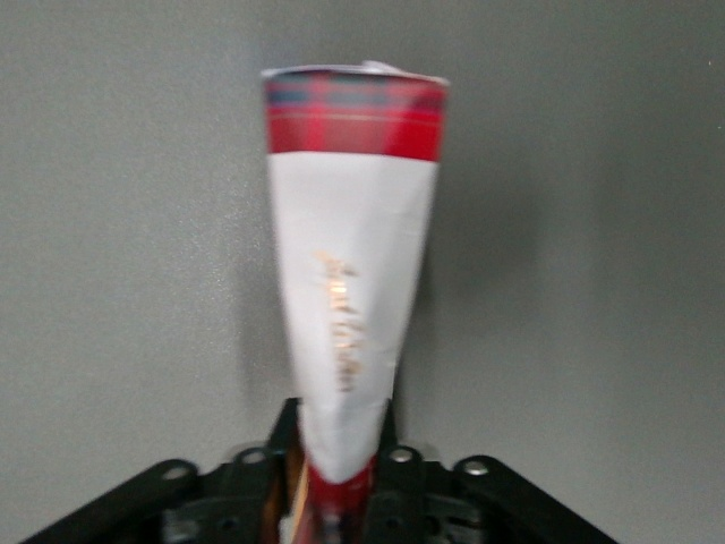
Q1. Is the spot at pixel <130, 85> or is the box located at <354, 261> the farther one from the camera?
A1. the spot at pixel <130, 85>

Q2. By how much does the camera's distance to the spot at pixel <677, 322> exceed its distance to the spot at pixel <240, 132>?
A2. 4.2 centimetres

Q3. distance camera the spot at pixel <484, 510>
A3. 9.9 centimetres

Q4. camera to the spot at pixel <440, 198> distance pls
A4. 20.6 centimetres

